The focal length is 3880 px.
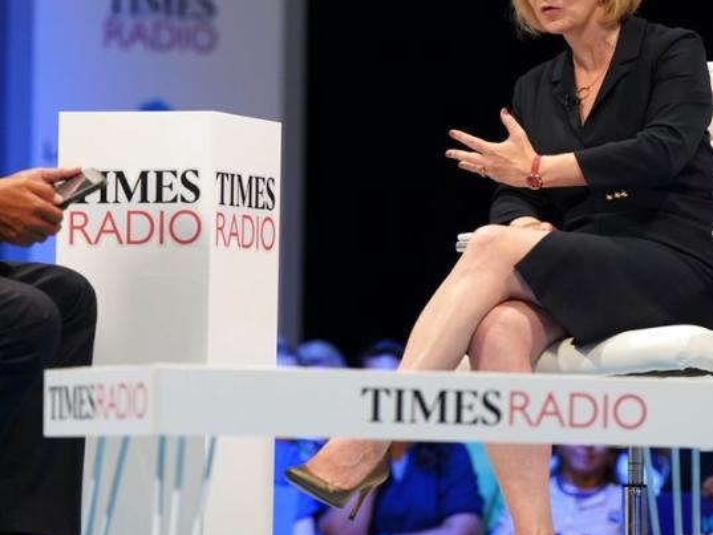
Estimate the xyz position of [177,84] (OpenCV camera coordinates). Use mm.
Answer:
(-742, -758, 16029)

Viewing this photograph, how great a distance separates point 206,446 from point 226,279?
31 cm

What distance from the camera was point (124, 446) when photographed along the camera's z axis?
5388mm

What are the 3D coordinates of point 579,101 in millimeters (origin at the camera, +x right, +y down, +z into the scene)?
(451, -336, 7852)

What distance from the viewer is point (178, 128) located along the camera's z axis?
22.9 feet

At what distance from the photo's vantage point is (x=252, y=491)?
711 centimetres

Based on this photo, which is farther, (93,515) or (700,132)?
(700,132)

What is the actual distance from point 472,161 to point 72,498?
1.25 metres

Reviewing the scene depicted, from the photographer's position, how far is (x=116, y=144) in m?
7.08

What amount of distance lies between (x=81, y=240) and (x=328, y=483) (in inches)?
35.9

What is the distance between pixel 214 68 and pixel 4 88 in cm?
103

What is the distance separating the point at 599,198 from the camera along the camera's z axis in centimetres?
769

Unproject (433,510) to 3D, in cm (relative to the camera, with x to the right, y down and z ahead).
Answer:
(23, 72, 1148)

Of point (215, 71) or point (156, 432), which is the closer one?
point (156, 432)

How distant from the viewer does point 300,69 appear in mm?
16695

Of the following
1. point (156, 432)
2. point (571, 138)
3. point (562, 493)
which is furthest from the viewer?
point (562, 493)

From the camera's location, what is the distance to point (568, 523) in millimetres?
11139

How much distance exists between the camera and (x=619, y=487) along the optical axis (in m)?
11.2

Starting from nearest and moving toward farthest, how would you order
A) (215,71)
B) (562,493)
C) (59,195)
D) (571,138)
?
(59,195) < (571,138) < (562,493) < (215,71)

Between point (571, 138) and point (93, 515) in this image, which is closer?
point (93, 515)

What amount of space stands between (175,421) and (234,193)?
1.89 m

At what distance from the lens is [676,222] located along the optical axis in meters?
7.62

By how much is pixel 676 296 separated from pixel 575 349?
0.23m
